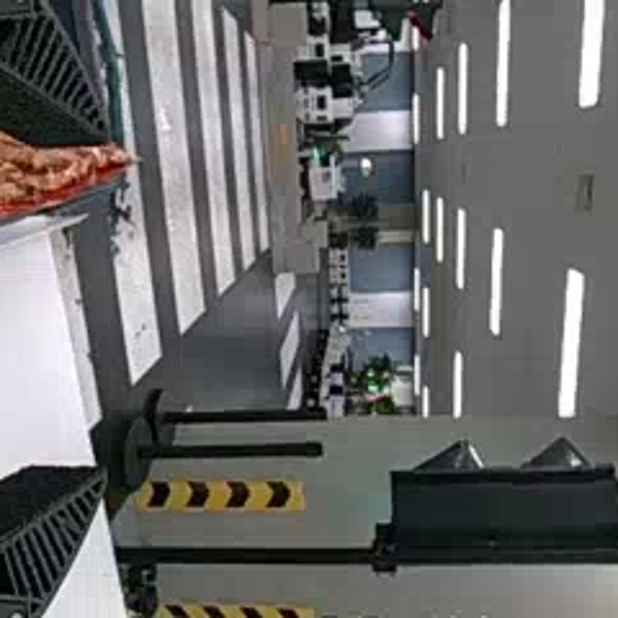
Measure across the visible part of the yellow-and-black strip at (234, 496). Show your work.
True size: about 77.2 cm
Opposite edges: (137, 496), (302, 496)
Size in the image = 302 - 137 = 165 px
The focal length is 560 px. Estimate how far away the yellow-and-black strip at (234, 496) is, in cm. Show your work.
Distance = focal length * true size / size in the image = 560 * 77.2 / 165 = 262.0 cm
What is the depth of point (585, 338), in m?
4.015
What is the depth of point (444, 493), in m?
1.770
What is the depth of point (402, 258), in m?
11.166
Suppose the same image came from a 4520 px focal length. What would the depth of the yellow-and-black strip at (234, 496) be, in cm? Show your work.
Distance = focal length * true size / size in the image = 4520 * 77.2 / 165 = 2114.8 cm
